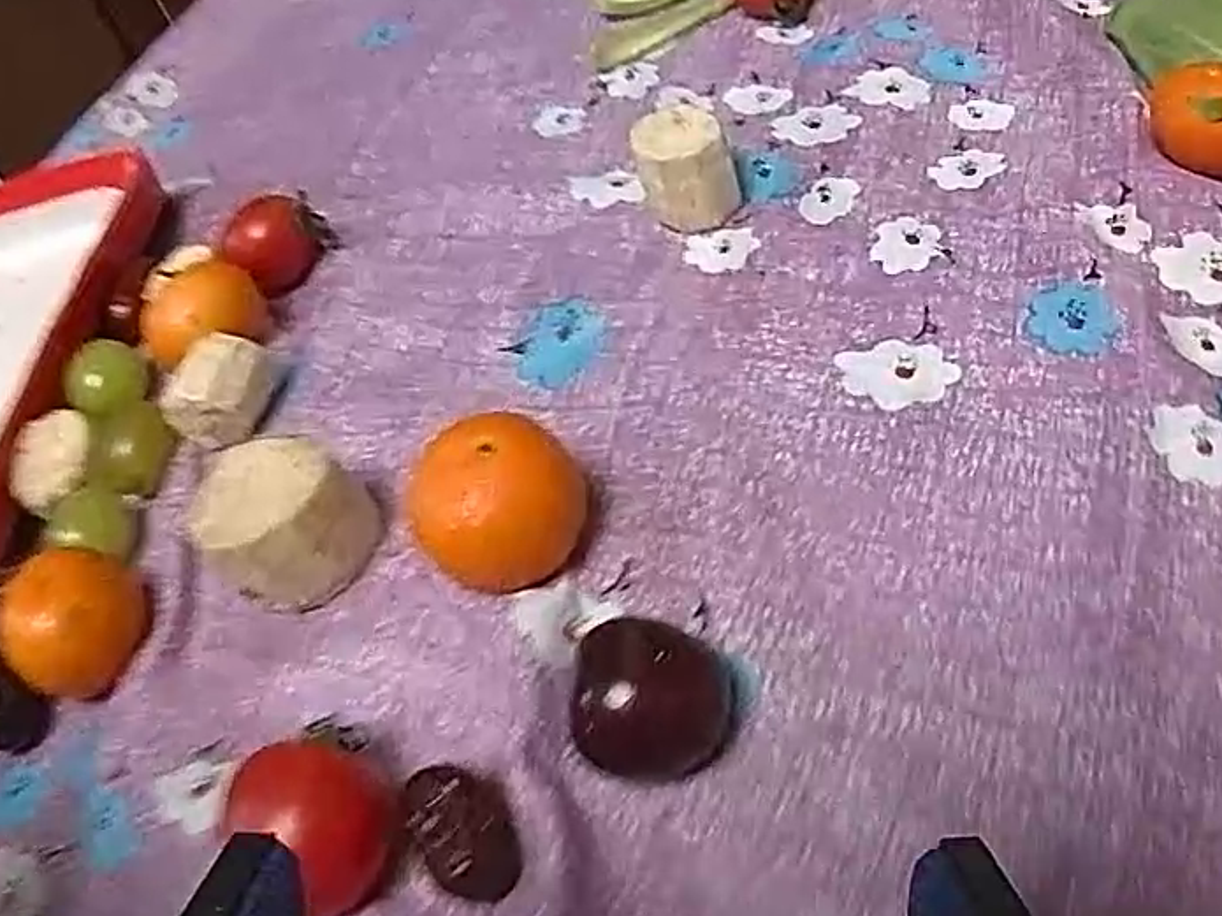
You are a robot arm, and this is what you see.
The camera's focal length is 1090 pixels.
Q: Which side of the dark plum, right or left in the camera view, faces away from the red tomato seen at [313, 823]?
A: right
Q: Interpolating halfway from the red tomato seen at [313, 823] toward the dark plum, is the new point to the left or right of where you started?
A: right
